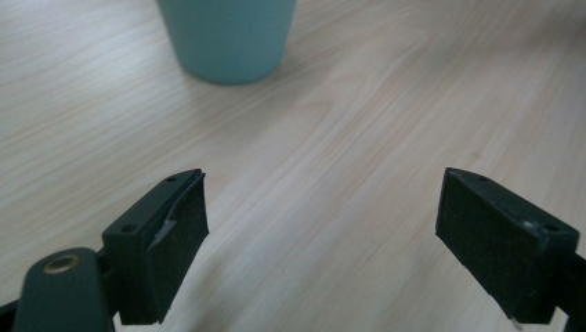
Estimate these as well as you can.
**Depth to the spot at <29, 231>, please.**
Roughly 4.9 in from the viewpoint.

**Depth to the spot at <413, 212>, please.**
Roughly 6.2 in from the viewpoint.

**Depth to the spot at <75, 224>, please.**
Roughly 5.1 in from the viewpoint.

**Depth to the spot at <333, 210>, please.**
Roughly 5.9 in from the viewpoint.

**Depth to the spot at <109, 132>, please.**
Roughly 6.1 in from the viewpoint.

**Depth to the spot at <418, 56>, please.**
Roughly 9.1 in from the viewpoint.

